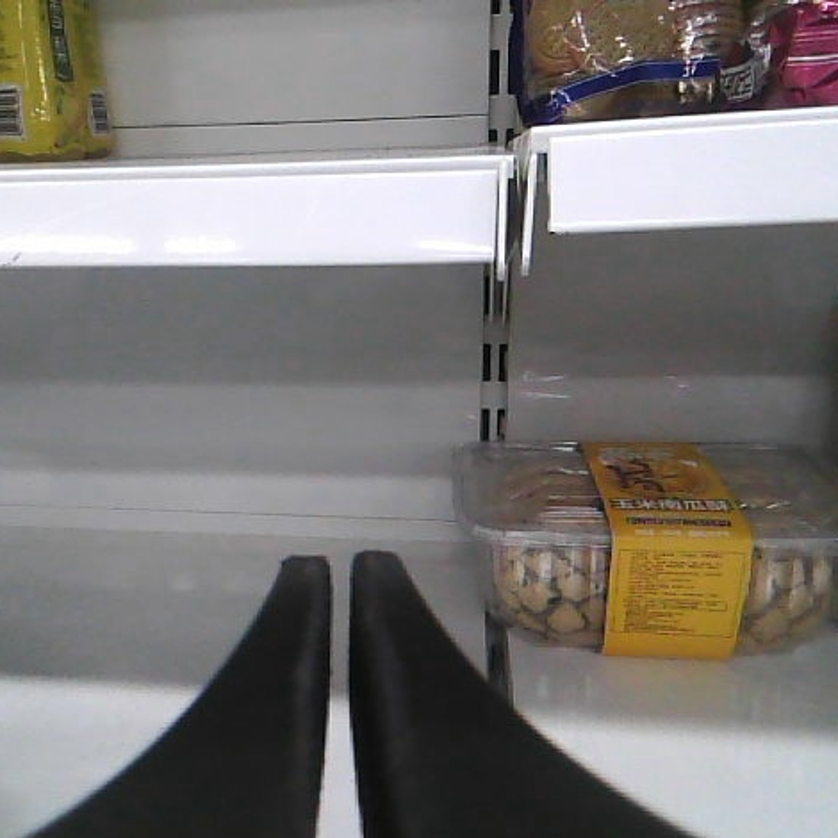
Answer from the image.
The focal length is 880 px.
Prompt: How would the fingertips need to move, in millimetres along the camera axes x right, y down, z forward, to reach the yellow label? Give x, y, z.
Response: [188, 38, 365]

